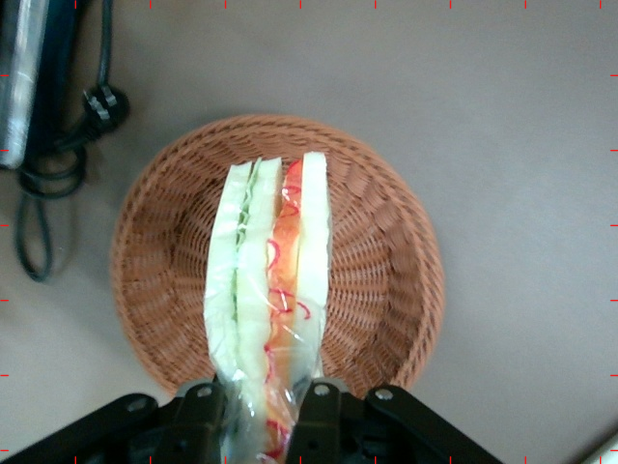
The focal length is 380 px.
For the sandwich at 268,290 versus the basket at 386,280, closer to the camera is the sandwich.
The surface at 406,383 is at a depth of 32 centimetres.
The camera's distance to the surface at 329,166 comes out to 33 centimetres.
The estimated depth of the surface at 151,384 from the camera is 43 centimetres.
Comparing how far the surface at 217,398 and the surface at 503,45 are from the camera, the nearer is the surface at 217,398.
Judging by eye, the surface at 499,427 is 37 centimetres from the camera.
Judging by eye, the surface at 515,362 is 36 centimetres from the camera.
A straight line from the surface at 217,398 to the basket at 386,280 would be 26 centimetres long.
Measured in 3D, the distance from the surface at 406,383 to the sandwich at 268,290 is 23 centimetres.
